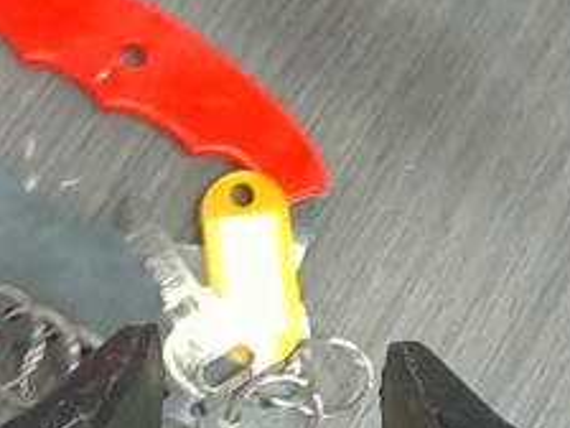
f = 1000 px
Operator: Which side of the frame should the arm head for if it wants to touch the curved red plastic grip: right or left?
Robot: left
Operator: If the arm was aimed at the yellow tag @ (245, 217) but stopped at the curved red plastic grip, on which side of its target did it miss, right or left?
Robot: left
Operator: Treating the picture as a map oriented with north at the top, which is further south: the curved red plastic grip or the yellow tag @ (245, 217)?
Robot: the yellow tag
